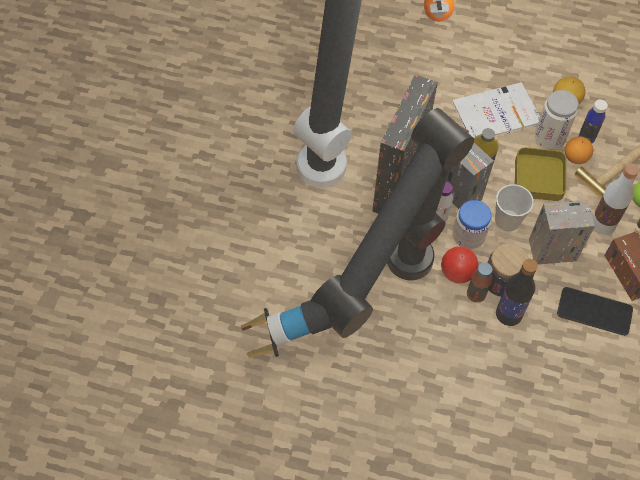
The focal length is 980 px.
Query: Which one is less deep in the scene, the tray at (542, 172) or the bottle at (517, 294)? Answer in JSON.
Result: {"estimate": "bottle"}
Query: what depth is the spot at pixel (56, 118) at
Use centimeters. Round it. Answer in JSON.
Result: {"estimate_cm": 241}
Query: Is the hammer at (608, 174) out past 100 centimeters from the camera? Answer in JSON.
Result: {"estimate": true}
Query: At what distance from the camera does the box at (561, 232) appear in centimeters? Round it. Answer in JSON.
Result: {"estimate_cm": 211}
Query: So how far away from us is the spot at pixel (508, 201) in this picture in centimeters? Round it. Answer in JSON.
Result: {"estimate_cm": 228}
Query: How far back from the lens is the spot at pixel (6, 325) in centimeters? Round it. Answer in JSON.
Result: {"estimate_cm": 214}
